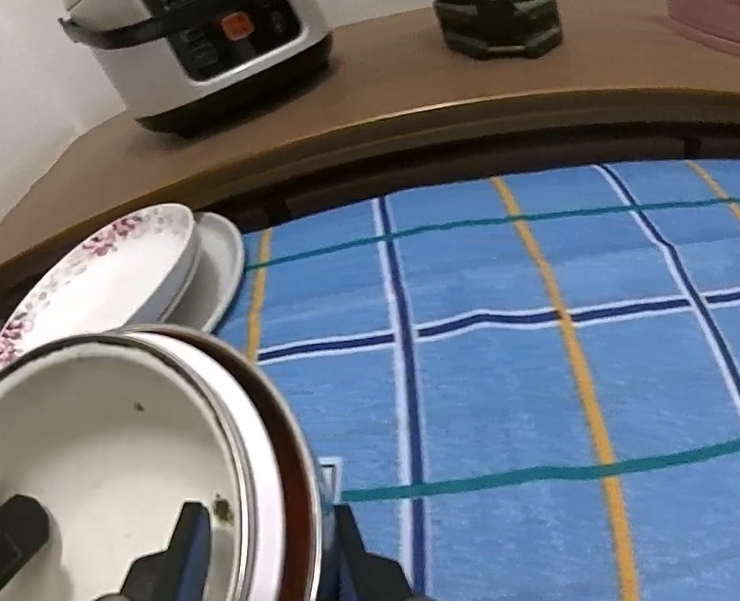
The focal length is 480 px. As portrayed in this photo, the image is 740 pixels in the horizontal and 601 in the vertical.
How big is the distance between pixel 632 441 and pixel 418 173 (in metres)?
0.233

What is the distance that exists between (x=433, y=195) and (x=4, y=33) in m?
0.691

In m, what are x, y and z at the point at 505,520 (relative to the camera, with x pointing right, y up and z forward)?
(0.053, -0.076, 0.156)

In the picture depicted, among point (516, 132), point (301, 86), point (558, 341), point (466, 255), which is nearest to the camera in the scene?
point (558, 341)

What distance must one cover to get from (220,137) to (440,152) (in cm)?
17.8

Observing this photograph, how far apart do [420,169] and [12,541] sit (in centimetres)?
32.2

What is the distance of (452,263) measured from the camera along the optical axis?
255mm

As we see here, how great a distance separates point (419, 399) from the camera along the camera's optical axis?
0.202 metres

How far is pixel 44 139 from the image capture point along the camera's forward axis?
0.565 metres

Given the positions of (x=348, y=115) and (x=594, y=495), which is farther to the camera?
(x=348, y=115)

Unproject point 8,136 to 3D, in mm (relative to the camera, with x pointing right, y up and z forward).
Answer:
(-465, 257, 493)

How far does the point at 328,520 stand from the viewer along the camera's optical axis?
0.091 m

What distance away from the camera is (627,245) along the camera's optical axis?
0.241 meters

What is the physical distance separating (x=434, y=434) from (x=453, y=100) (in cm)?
22.8

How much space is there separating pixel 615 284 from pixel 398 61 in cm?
28.8

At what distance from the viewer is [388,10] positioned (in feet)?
1.949

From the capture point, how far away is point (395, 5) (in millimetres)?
590

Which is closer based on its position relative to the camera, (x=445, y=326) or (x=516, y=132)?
(x=445, y=326)

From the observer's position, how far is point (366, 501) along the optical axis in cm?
17.4

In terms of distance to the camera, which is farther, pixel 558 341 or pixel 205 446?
pixel 558 341

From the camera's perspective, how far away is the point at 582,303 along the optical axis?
22.0 centimetres

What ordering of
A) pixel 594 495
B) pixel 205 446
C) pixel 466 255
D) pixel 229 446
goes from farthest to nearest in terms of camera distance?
pixel 466 255 > pixel 594 495 > pixel 205 446 > pixel 229 446

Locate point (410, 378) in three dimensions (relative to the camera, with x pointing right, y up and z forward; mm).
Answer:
(18, -34, 211)
